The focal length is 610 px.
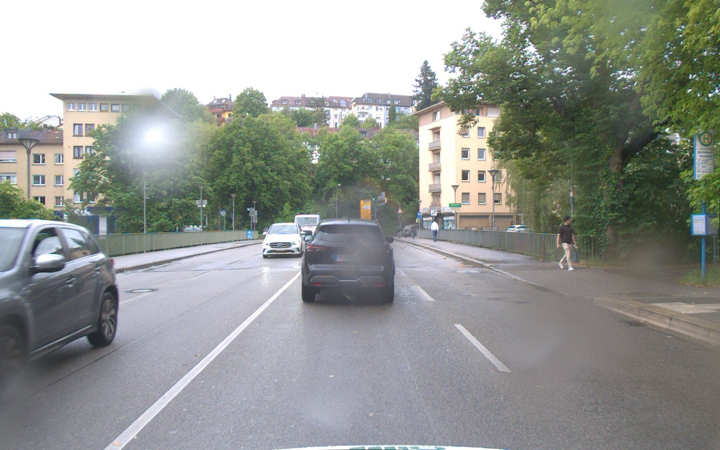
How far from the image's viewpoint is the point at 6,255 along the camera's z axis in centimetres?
747

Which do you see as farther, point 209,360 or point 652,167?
point 652,167

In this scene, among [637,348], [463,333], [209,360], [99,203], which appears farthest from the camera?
[99,203]

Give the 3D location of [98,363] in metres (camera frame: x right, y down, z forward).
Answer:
(-3.04, 1.54, 6.88)

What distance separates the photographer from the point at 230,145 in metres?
80.0

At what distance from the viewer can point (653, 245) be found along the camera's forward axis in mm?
20345

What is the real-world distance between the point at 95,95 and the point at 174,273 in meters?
66.2

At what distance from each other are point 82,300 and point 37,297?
0.95 m

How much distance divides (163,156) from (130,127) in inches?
195

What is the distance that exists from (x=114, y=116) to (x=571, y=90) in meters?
70.3

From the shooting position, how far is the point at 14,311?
17.8ft

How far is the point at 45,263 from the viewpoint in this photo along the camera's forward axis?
719 cm

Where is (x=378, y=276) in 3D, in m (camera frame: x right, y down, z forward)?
(0.23, 0.95, 10.97)

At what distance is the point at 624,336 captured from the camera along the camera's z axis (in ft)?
28.0

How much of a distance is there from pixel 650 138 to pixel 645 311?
1385 cm

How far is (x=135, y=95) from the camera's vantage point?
78230 mm

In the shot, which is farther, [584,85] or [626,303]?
[584,85]

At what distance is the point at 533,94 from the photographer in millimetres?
22633

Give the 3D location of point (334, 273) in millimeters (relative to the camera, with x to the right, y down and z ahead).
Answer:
(-569, 896, 10998)

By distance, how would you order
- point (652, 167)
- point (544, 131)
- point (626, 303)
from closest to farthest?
1. point (626, 303)
2. point (652, 167)
3. point (544, 131)

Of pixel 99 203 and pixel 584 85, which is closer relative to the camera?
pixel 584 85

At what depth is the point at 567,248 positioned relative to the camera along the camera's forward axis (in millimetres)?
19711

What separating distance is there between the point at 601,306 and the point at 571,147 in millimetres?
11938
